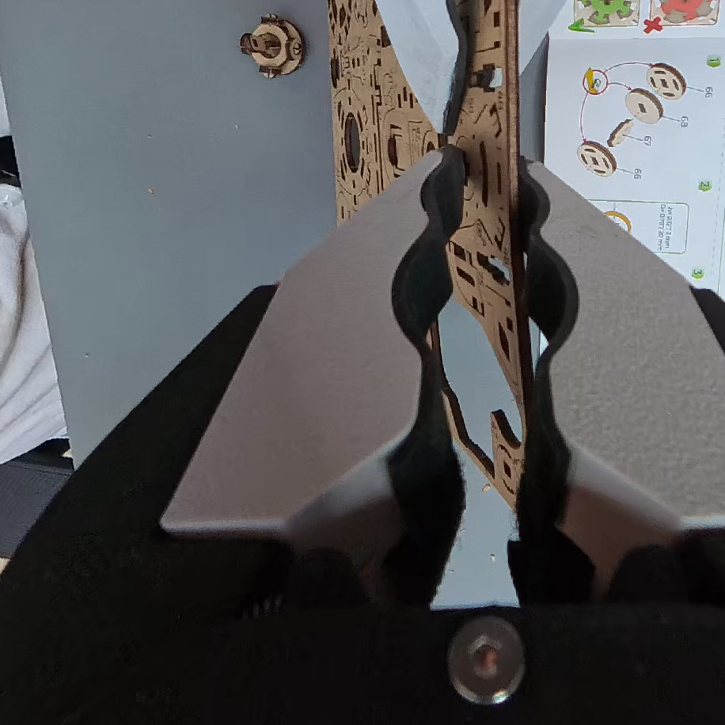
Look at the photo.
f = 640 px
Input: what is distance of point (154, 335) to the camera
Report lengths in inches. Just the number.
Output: 14.1
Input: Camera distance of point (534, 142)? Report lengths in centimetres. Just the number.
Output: 24.7
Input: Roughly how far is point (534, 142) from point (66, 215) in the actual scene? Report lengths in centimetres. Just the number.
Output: 24.1
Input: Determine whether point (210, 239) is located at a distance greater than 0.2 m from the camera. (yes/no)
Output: Yes.
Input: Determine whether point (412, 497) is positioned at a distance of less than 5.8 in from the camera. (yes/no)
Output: Yes.
